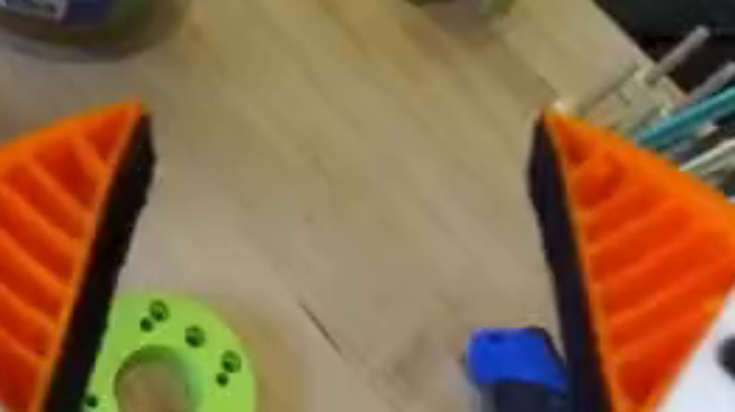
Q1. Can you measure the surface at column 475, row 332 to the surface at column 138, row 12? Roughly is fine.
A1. 245 millimetres

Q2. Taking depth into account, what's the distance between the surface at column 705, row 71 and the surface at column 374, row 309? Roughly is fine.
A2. 1795 millimetres

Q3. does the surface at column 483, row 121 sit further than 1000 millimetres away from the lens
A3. Nope

